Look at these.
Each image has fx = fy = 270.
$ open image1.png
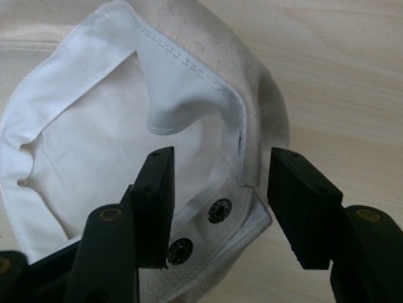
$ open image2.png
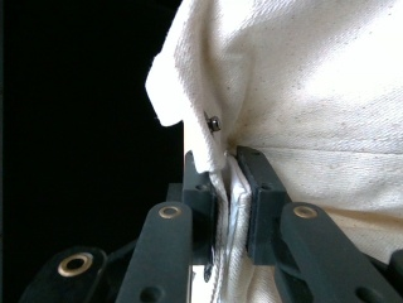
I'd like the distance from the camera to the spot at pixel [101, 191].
1140 millimeters
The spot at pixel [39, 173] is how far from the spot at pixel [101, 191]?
240 millimeters
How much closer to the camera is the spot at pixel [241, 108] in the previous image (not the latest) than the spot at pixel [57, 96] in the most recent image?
953 millimeters
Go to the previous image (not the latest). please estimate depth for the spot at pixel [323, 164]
186 millimeters
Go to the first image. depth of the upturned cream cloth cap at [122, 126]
199 millimeters
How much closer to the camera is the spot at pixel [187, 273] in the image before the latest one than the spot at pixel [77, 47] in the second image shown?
979 millimeters
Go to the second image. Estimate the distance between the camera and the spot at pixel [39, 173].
1039 millimeters
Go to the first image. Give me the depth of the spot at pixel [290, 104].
183 millimeters
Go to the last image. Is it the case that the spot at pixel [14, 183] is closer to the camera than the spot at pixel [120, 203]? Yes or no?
yes
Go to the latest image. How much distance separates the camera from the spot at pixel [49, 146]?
1049 millimeters
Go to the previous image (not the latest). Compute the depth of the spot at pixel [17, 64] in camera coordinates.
204 millimeters
